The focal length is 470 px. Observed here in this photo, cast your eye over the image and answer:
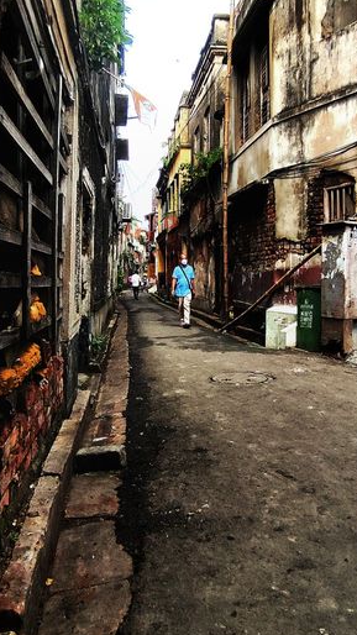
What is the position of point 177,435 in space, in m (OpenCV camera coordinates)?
(-0.01, 0.95, 4.05)

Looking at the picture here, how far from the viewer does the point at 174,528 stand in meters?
2.69

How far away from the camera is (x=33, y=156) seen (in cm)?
267

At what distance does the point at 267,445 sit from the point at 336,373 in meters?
2.83

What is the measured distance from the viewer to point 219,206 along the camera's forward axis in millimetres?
14010

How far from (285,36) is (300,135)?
233 cm

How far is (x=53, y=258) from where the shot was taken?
3.42 meters

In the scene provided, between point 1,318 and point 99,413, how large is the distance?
8.07 feet

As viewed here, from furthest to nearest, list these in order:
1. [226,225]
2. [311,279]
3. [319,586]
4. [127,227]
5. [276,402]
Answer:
[127,227] > [226,225] > [311,279] > [276,402] > [319,586]

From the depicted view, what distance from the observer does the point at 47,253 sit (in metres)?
3.27

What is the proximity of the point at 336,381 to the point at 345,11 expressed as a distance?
24.2ft

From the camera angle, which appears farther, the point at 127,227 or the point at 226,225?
the point at 127,227

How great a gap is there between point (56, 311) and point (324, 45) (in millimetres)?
8103

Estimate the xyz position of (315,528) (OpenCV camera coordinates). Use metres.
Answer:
(0.71, 1.07, 2.61)

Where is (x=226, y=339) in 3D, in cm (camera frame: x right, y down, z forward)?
(102, 41, 1015)

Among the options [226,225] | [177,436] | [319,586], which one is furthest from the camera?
[226,225]

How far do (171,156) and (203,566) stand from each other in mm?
25355

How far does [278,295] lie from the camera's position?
10016mm

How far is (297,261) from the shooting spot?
9.48m

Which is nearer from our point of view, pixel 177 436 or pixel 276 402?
pixel 177 436

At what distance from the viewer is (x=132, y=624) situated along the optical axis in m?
2.02

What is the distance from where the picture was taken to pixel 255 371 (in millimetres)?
6381

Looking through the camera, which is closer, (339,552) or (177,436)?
(339,552)
